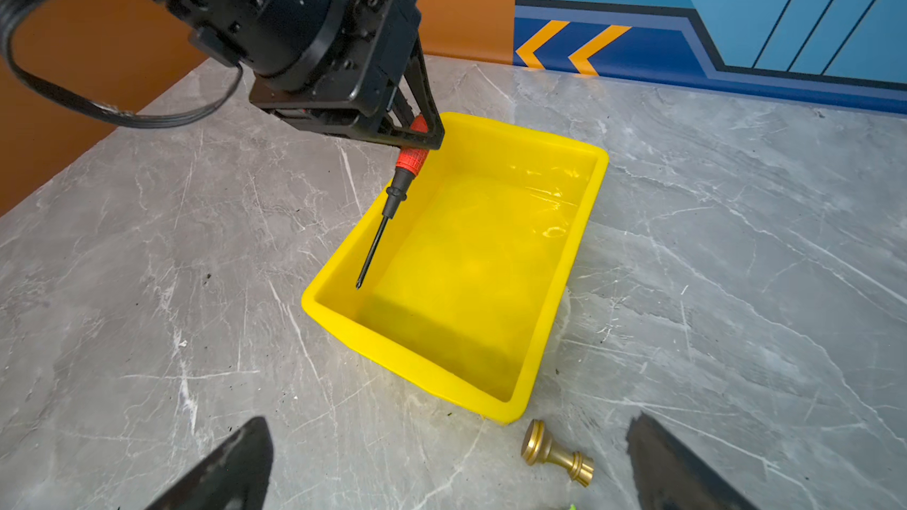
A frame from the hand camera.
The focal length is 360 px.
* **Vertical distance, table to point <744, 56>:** 0.027 m
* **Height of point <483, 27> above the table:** 0.031 m
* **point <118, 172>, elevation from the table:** 0.000 m
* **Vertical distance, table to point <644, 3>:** 0.077 m
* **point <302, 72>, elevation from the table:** 0.225 m
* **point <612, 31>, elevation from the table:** 0.042 m
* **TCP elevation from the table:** 0.201 m
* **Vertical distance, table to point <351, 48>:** 0.229 m
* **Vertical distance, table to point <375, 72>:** 0.224 m
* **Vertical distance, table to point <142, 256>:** 0.000 m
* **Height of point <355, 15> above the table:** 0.236 m
